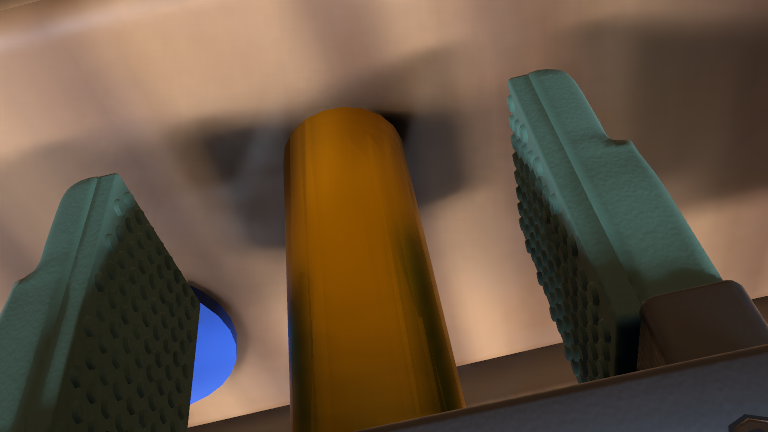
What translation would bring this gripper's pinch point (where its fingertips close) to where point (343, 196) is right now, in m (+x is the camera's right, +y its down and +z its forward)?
(0.002, -0.001, -0.011)

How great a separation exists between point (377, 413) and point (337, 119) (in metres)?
0.066

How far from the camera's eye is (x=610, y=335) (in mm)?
83

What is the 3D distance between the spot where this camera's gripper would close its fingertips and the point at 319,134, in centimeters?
1.4

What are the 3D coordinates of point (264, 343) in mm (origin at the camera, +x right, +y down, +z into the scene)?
(-33, 35, 188)

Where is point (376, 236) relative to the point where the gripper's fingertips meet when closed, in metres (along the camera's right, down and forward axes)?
(0.008, 0.006, -0.018)

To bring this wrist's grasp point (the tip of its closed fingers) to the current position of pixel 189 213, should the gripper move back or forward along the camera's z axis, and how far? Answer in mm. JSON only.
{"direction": "forward", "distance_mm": 23}

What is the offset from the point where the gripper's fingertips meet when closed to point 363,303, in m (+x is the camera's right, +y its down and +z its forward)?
(0.006, 0.015, -0.029)

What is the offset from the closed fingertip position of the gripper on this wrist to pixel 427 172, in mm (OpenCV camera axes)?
(19, -7, 24)

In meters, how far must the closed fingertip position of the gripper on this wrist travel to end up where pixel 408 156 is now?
0.027

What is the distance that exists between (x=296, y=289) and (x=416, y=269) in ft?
0.065

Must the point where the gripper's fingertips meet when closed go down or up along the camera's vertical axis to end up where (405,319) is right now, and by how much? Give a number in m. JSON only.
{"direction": "down", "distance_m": 0.018}

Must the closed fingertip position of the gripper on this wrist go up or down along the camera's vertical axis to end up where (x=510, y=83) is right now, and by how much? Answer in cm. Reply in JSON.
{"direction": "up", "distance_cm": 1.9}

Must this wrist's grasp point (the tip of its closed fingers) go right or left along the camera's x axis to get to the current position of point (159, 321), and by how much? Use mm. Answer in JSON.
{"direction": "left", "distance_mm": 31}

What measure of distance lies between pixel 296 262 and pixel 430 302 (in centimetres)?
2.4

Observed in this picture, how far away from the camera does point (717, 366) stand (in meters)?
0.064

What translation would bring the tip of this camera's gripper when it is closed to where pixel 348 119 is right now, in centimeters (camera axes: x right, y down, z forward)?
(0.2, -1.7, 0.6)

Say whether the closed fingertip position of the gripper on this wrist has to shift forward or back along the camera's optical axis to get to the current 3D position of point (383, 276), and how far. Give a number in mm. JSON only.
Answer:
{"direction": "back", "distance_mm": 24}

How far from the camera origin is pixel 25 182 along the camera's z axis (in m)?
0.143

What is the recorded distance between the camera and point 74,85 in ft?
0.425
